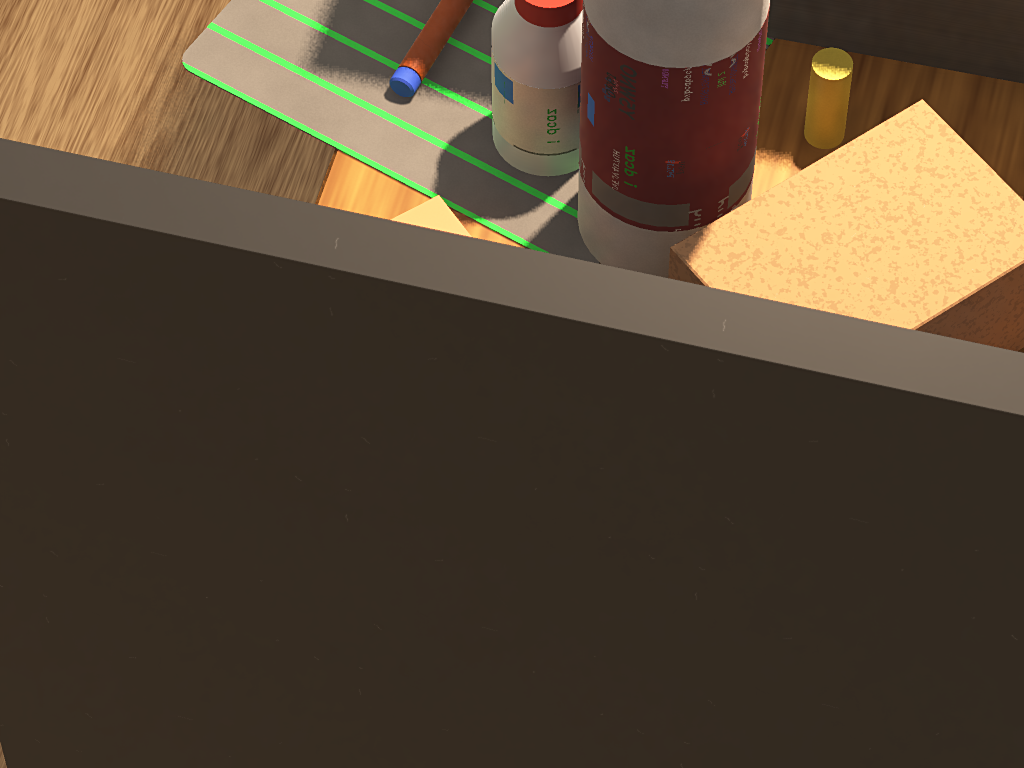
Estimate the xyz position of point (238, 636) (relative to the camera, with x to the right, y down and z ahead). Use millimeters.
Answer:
(-90, 83, 1138)

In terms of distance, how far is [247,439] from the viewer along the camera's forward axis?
1034 millimetres

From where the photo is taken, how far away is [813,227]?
56.57 inches

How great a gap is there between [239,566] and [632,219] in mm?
419

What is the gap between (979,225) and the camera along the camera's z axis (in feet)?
4.716

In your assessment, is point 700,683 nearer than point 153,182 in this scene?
No

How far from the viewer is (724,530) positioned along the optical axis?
3.303 feet

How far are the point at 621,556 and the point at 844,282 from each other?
0.412 metres

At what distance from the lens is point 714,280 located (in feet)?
4.665

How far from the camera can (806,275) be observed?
142.3cm

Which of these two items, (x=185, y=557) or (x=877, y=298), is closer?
(x=185, y=557)

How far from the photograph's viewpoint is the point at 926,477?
0.957 meters

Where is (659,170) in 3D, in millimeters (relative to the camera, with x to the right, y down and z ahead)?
(61, -89, 1440)

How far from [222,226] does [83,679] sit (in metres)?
0.286

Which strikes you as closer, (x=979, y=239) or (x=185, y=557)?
(x=185, y=557)

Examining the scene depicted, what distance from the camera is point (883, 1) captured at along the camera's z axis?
5.079 ft

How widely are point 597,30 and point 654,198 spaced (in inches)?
3.71
